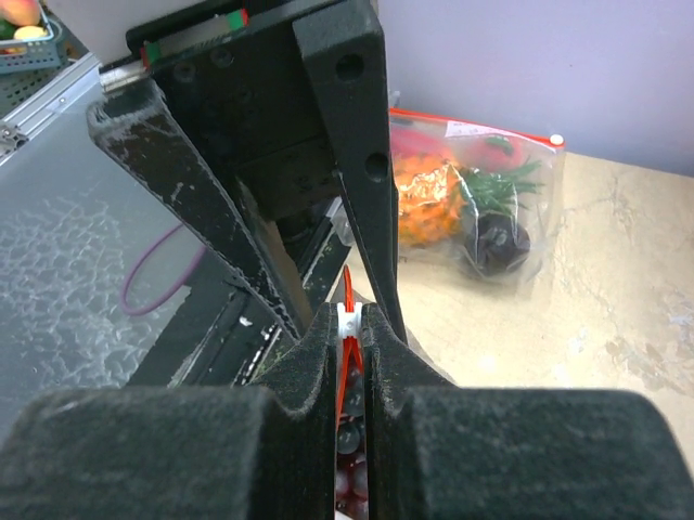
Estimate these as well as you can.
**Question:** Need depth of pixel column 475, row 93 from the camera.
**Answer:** Its depth is about 60.9 centimetres.

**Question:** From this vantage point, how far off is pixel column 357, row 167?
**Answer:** Close to 13.2 centimetres.

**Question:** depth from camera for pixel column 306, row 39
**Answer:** It's about 10.4 centimetres away.

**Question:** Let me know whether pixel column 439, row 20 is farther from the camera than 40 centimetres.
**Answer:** yes

